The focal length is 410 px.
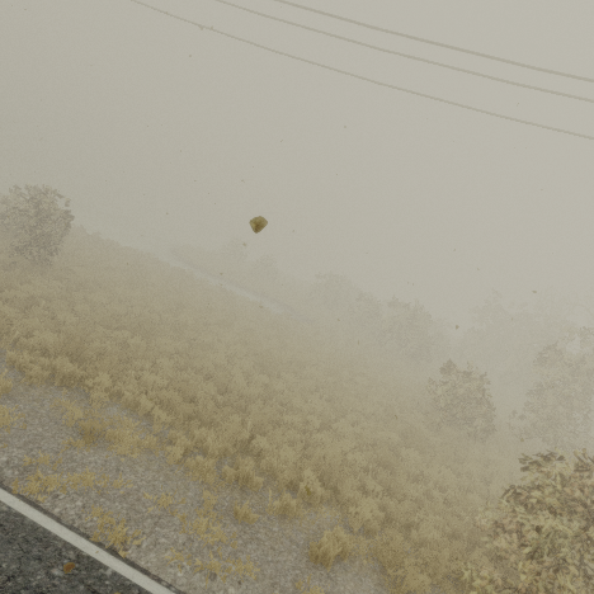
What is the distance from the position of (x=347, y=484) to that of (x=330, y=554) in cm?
220

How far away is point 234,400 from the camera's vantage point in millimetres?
11194

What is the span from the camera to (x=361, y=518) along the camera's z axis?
745cm

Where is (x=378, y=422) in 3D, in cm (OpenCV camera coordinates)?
(283, 433, 1364)

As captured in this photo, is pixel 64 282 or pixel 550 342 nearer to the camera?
pixel 64 282

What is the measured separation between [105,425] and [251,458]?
10.3 ft

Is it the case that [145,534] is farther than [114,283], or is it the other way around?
[114,283]

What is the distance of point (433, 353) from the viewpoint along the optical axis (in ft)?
96.2

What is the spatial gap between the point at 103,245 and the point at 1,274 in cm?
1140

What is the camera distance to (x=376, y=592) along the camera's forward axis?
627cm

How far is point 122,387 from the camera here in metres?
9.63

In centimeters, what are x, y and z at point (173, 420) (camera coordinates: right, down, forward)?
(-277, 283, 919)

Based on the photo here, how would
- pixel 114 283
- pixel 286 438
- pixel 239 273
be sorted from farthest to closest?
pixel 239 273 > pixel 114 283 > pixel 286 438

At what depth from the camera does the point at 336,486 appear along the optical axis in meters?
8.92

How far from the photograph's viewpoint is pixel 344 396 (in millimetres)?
13808

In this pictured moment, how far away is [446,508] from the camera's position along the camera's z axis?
29.0ft

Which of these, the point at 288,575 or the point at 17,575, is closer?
the point at 17,575

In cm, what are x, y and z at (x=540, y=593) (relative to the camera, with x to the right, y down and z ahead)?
(378, 461, 599)

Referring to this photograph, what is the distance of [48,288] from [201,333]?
547 centimetres

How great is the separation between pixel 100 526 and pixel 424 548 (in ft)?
19.6

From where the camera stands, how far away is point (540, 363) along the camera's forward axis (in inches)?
592

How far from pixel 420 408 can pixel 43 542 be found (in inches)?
504

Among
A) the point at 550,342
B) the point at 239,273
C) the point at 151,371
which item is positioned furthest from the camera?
the point at 239,273
